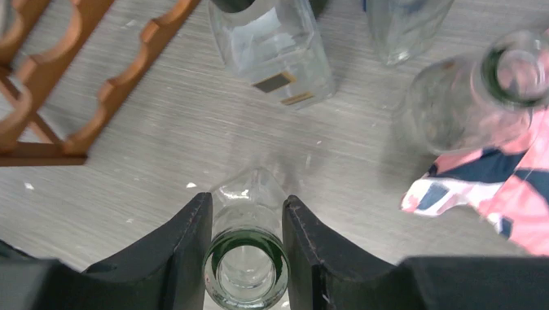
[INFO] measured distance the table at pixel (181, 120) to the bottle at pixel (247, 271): 36.2 centimetres
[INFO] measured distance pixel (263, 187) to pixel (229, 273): 29.2 centimetres
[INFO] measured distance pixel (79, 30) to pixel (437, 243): 42.5 centimetres
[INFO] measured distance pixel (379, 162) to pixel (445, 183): 12.3 centimetres
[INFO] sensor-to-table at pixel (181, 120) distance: 45.3 centimetres
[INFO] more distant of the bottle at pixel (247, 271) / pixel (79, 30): pixel (79, 30)
